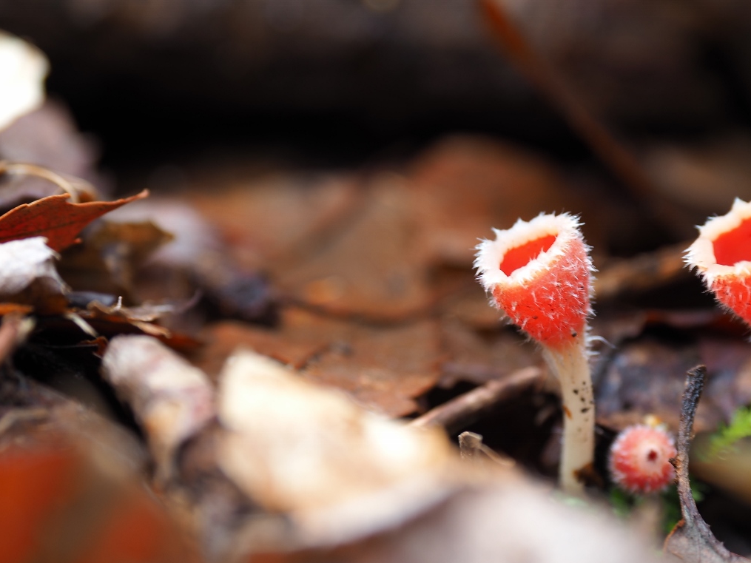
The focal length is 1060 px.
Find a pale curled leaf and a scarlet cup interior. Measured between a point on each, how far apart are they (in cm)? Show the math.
Pale curled leaf: pixel (325, 453), depth ≈ 5.7 cm
Scarlet cup interior: pixel (747, 239), depth ≈ 7.6 cm
Difference across the image ≈ 3.1 cm
Depth difference = 7.6 − 5.7 = 1.9 cm
Total distance = √(difference across the image² + depth difference²) = √(3.1² + 1.9²) = 3.6 cm
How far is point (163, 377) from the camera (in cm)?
6.3
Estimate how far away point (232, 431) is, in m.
0.06
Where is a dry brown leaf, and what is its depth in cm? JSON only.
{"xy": [342, 354], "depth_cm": 8.8}
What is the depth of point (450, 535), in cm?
5.5
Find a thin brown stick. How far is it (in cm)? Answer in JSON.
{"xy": [478, 401], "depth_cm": 7.5}
